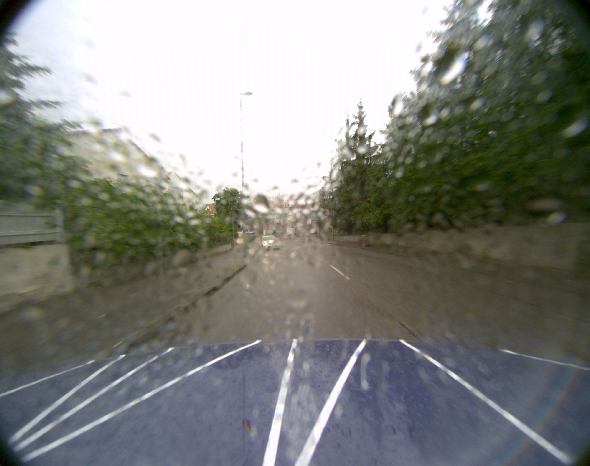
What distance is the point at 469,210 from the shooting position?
8.34 metres

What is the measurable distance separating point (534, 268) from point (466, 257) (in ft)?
8.22

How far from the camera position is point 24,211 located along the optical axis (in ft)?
14.3

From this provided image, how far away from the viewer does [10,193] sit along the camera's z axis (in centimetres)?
409

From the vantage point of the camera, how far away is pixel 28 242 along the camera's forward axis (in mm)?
4394

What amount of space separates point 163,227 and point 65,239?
9.62 ft

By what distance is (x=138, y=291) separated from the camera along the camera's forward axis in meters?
5.84

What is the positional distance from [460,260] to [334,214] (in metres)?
18.4

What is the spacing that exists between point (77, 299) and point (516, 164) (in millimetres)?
11847

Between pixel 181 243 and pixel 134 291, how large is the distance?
4490 millimetres

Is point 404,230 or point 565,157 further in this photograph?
point 404,230

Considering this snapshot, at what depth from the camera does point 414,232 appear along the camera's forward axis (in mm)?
13163

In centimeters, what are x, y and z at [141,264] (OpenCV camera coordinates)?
(-569, 109, 762)

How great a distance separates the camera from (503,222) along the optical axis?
8.05 meters

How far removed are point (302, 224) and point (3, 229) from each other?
48.5m

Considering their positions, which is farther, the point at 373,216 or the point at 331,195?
the point at 331,195

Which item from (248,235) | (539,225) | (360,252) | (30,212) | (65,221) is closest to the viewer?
(30,212)

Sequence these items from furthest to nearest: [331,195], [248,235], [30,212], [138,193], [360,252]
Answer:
[248,235]
[331,195]
[360,252]
[138,193]
[30,212]

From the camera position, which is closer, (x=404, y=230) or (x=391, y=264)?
(x=391, y=264)

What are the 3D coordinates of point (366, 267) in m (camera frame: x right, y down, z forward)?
(3.07, 1.38, 9.02)

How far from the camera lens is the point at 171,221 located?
29.4ft

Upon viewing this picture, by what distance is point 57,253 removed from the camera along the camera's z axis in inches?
193

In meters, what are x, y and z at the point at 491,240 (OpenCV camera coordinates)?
(7.58, 0.22, 8.05)
